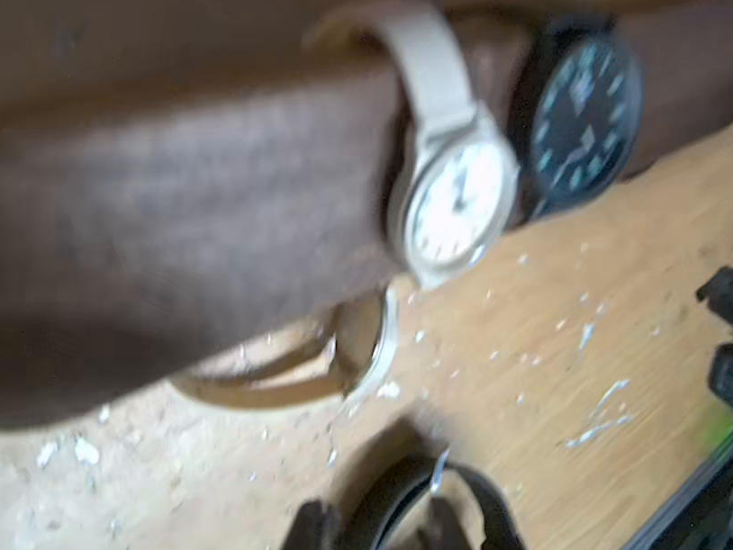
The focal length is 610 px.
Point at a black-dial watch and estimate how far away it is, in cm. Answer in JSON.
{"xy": [580, 85], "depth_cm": 13.8}
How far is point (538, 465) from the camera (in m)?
0.29
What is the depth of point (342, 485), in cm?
22.6
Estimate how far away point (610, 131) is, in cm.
14.8
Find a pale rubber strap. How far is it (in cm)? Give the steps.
Pixel: (400, 18)
Edges: (347, 5), (476, 109)
Size in pixels = √((476 − 347)² + (109 − 5)²) = 166 px
True size ≈ 3.3 cm
Distance = focal length × true size / size in pixels = 610 × 3.3 / 166 = 12.1 cm
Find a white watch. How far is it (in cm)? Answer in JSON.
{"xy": [454, 194], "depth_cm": 12.4}
